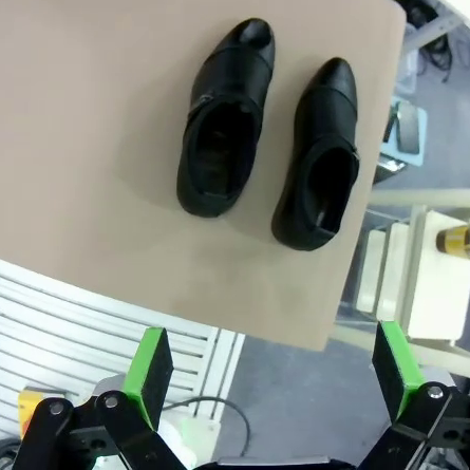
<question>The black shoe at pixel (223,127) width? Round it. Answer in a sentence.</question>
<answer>In reality, the black shoe at pixel (223,127) is 8 cm wide.</answer>
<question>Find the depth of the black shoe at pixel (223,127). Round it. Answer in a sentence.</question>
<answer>The image puts the black shoe at pixel (223,127) at a depth of 44 cm.</answer>
